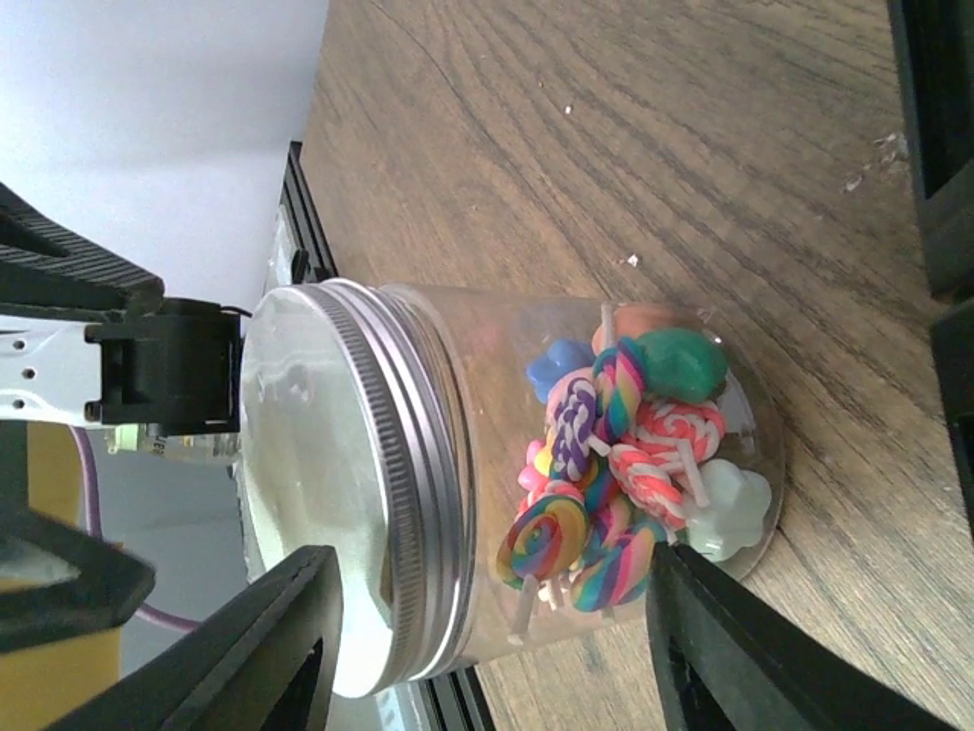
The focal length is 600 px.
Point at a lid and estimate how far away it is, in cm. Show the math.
Position in the image: (350, 471)
Opposite edges: (318, 285), (379, 687)
Apparent size = √((379 - 318)² + (687 - 285)²) = 407 px
Real size ≈ 7.3 cm
Distance = focal length × real size / apparent size = 600 × 7.3 / 407 = 10.8 cm
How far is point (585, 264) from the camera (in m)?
0.207
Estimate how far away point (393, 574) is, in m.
0.093
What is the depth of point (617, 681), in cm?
19.1
